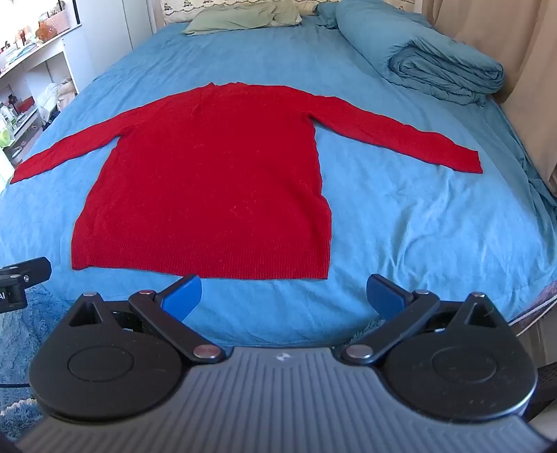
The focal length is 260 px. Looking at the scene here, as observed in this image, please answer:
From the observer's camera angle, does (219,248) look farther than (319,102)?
No

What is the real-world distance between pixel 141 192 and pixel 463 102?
95.8 cm

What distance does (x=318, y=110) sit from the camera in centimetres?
52.6

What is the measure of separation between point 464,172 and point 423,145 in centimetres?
10.6

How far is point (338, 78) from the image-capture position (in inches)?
26.77

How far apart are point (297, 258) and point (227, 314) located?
0.10m

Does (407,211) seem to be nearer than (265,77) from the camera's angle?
Yes

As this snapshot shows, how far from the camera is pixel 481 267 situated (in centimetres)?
28.1

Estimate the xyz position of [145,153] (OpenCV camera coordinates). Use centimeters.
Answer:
(-27.0, -12.8, 44.7)

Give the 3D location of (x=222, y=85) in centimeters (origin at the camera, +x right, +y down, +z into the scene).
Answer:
(-16.9, -36.9, 63.9)

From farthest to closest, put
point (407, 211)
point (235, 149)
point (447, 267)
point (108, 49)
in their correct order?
point (108, 49), point (235, 149), point (407, 211), point (447, 267)

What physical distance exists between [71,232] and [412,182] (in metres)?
0.61

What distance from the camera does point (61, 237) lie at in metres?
0.34

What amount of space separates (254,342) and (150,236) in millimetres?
202

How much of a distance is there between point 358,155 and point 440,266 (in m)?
0.25

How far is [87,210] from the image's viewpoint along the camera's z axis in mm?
361

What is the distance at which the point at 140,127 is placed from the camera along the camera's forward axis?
513 mm

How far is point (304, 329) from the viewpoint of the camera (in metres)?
0.26

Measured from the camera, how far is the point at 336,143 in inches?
18.29

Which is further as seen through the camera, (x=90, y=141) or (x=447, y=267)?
(x=90, y=141)

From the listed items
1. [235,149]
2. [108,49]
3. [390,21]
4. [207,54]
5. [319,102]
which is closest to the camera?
[235,149]

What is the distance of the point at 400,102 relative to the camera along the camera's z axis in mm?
602

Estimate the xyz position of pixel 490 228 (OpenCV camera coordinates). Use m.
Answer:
(0.358, 0.016, 0.342)
